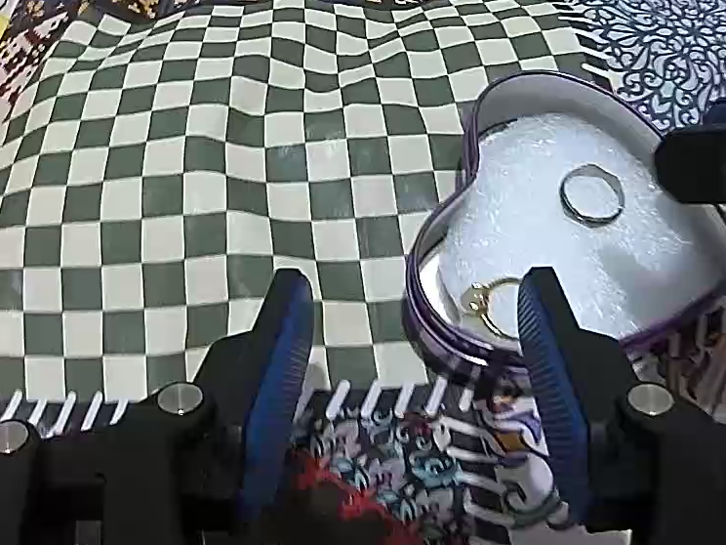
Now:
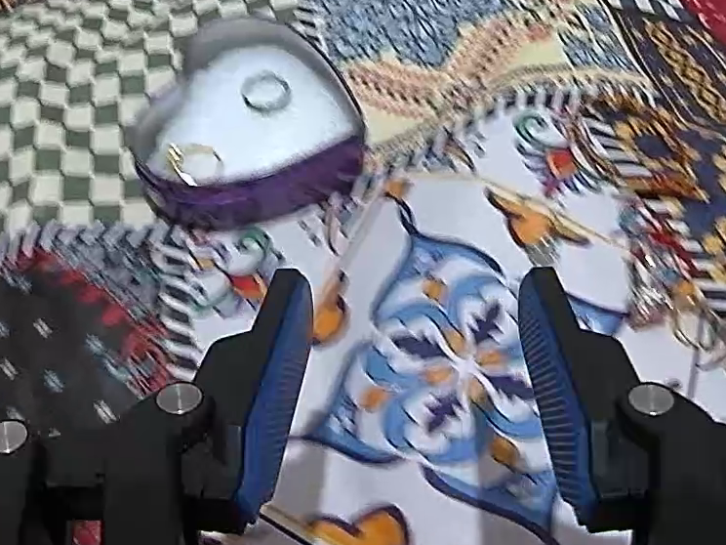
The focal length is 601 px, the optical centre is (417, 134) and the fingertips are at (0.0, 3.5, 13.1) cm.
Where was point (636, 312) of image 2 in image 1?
out of view
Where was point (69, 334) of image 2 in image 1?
out of view
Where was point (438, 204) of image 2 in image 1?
out of view
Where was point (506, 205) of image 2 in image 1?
out of view
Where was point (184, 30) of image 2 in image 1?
[430, 74]
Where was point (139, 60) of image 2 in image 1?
[371, 114]
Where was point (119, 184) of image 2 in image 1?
[366, 314]
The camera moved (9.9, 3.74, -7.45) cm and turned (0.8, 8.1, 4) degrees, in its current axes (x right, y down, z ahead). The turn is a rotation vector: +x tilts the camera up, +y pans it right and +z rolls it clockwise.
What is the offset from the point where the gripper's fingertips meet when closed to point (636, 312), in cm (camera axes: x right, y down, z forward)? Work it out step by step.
Match in image 1: out of view, so can't triangulate
Depth by eye ≈ 19.7 cm
Right of the camera ≈ 7.8 cm
Down from the camera ≈ 6.3 cm
From the fingertips = (right, down, depth) − fingertips = (7.8, 6.3, 19.7) − (0.0, 3.5, 13.1) = (7.8, 2.8, 6.6) cm
Between the fingers? no
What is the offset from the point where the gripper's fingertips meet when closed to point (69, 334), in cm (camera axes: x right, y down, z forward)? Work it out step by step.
Match in image 1: out of view, so can't triangulate
Depth by eye ≈ 18.9 cm
Right of the camera ≈ -13.1 cm
Down from the camera ≈ 7.5 cm
From the fingertips = (right, down, depth) − fingertips = (-13.1, 7.5, 18.9) − (0.0, 3.5, 13.1) = (-13.1, 4.0, 5.8) cm
Between the fingers? no
